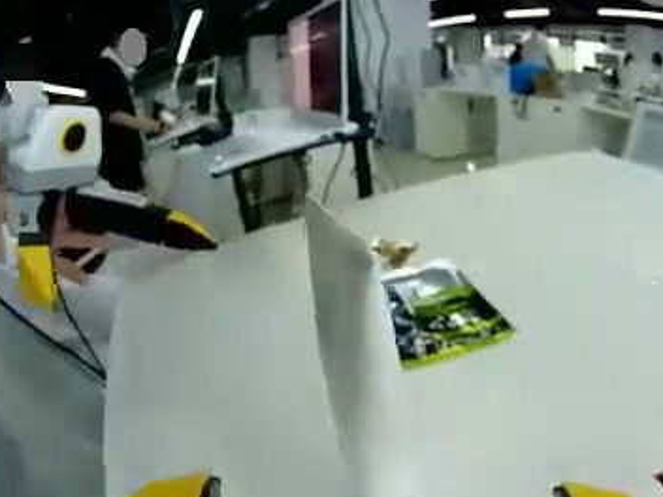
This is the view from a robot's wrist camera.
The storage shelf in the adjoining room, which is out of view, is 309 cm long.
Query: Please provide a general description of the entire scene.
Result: The photo shows a white tabletop with a thin pale upright panel, a flat item with a green and dark printed surface, and a small crumpled-looking golden-brown item. A white, black and yellow robotic device is at the left, and yellow tips are visible along the bottom edge. Behind the table is a large indoor workspace with desks, a screen and people.
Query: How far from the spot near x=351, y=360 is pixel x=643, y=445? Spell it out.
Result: nine inches
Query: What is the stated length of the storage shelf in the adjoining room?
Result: The storage shelf is stated to be 309 cm long.
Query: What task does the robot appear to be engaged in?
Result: Tabletop object manipulation
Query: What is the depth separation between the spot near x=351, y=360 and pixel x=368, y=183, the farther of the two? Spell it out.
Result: thirty inches
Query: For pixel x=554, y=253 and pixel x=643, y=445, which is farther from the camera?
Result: pixel x=554, y=253
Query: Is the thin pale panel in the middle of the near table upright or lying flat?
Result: The panel is standing upright.
